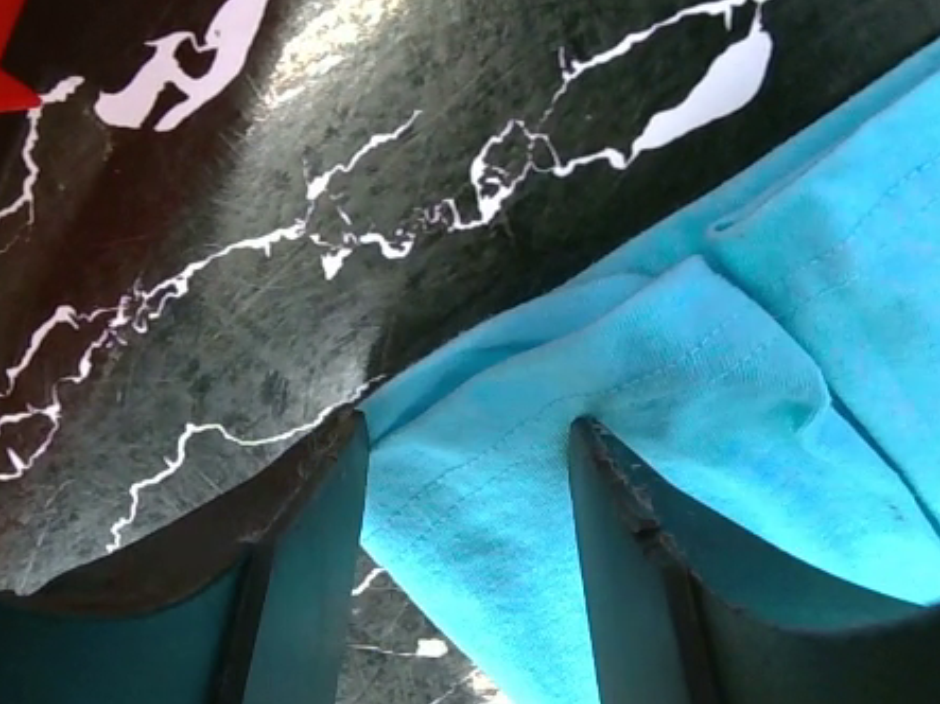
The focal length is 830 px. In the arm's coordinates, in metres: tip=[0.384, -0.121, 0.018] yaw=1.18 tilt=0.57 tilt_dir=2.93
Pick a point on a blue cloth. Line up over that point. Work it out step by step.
Blue cloth: pixel (932, 266)
Going straight down, the gripper lands at: (468, 438)
Error right in the picture ≈ 0.075 m
Error up in the picture ≈ 0.036 m
Picture right, in the arm's axes = (cos(yaw), sin(yaw)) = (cos(1.18), sin(1.18)) = (0.381, 0.925)
Picture up, in the arm's axes = (-sin(yaw), cos(yaw)) = (-0.925, 0.381)
Move = error right · picture right + error up · picture up = 0.075 · (0.381, 0.925) + 0.036 · (-0.925, 0.381) = (-0.005, 0.083) m
Target = tip + move = (0.384, -0.121) + (-0.005, 0.083) = (0.379, -0.038) m
Distance to move = √((-0.005)² + 0.083²) = 0.083 m
Lined up before the move (within 0.02 m)? 0.083 ≥ 0.02, so no
